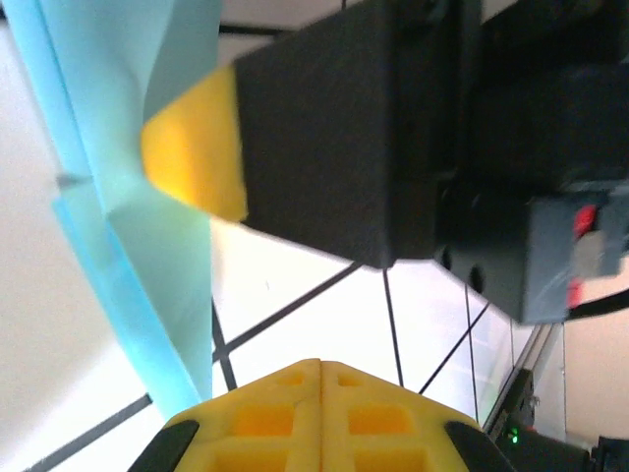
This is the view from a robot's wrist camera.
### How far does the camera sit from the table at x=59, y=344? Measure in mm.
Estimated at 94 millimeters.

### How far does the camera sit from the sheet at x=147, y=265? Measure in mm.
Estimated at 109 millimeters.

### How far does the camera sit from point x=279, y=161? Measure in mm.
Estimated at 83 millimeters.

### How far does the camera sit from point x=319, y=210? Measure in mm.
Estimated at 86 millimeters.

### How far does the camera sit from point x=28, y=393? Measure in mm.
Estimated at 90 millimeters.

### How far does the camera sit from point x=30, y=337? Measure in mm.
Estimated at 90 millimeters.

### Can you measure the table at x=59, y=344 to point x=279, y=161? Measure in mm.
The distance is about 70 millimeters.

